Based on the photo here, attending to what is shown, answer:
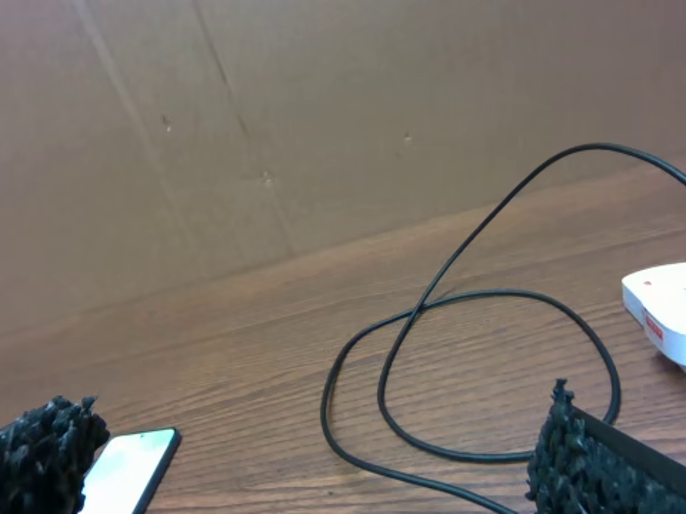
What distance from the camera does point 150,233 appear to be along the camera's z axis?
0.668 meters

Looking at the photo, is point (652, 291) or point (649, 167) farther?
point (649, 167)

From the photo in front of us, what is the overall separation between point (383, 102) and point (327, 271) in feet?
0.718

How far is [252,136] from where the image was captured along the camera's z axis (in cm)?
59.5

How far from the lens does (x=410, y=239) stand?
0.592 m

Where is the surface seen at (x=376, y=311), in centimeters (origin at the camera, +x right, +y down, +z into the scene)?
(3.3, 5.5, 47.1)

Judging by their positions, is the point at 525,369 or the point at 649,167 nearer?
the point at 525,369

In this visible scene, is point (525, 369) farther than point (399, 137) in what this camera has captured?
No

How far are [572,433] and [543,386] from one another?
10.40 inches

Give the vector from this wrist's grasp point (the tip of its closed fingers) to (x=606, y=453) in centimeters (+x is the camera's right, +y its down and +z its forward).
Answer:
(4.7, -0.3, -1.9)

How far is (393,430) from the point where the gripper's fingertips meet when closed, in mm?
254

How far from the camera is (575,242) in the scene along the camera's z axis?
0.468 metres

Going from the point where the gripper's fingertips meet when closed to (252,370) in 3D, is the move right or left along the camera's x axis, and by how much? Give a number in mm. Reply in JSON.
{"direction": "left", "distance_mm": 84}

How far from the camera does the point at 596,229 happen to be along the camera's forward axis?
0.477 metres

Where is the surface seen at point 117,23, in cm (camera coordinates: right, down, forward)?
(-27.5, -28.5, 54.6)

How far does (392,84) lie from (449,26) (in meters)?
0.087

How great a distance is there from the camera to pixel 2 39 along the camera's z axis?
1.845 feet

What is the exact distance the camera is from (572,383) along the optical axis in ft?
1.050

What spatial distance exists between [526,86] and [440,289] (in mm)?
269

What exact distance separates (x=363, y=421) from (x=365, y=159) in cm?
35.4

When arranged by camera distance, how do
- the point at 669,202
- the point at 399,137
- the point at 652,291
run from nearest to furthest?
the point at 652,291
the point at 669,202
the point at 399,137

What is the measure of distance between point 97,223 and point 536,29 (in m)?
0.630

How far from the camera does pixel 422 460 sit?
303 millimetres

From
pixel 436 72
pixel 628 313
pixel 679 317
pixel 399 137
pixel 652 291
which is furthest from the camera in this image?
pixel 399 137

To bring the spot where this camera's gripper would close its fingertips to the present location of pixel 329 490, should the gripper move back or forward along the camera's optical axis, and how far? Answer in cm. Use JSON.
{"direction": "forward", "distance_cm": 20.9}

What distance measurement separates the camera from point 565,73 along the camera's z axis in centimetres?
53.8

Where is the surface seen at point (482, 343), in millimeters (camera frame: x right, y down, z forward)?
(112, 70, 383)
